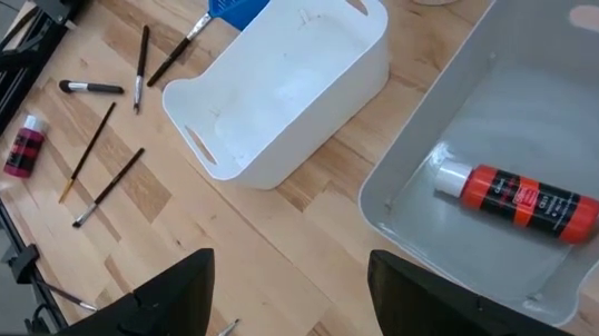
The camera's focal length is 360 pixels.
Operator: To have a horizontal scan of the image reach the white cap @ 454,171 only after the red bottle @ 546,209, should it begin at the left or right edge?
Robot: right
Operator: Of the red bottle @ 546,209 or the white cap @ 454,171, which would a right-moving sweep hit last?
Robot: the red bottle
